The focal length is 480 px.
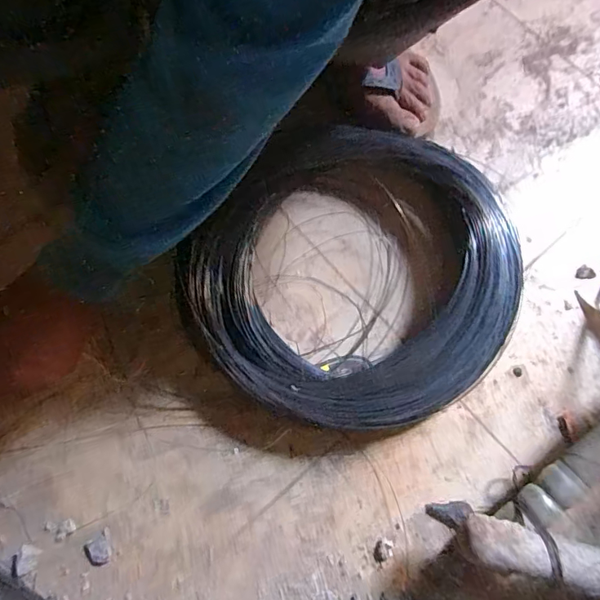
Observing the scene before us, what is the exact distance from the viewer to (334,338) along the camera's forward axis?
0.488 meters

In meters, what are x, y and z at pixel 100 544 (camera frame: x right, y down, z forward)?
(-0.177, 0.217, 0.436)

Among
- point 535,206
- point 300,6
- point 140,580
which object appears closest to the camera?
point 300,6

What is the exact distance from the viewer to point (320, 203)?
20.92 inches

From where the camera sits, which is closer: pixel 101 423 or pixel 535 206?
pixel 101 423

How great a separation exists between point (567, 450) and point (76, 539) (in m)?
0.455

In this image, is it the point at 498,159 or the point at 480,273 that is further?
the point at 498,159

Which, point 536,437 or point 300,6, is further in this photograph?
point 536,437

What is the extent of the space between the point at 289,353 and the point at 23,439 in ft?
0.876

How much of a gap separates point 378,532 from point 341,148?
39.0cm

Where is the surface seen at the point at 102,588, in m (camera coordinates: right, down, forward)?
(-0.171, 0.250, 0.425)

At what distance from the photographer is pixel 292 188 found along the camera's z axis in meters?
0.536

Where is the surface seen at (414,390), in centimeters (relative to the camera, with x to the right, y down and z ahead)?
(10.1, 8.0, 42.4)

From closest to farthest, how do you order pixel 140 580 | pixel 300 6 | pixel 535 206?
pixel 300 6 → pixel 140 580 → pixel 535 206

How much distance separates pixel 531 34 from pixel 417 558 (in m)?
0.610

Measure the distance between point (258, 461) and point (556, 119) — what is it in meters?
0.504

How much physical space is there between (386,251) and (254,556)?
31.9cm

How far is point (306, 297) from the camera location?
498 mm

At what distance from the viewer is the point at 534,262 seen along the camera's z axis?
0.504 m

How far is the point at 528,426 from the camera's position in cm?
45.2

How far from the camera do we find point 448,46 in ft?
1.905

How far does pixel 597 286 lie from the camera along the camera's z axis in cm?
48.6

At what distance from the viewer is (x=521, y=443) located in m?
0.448
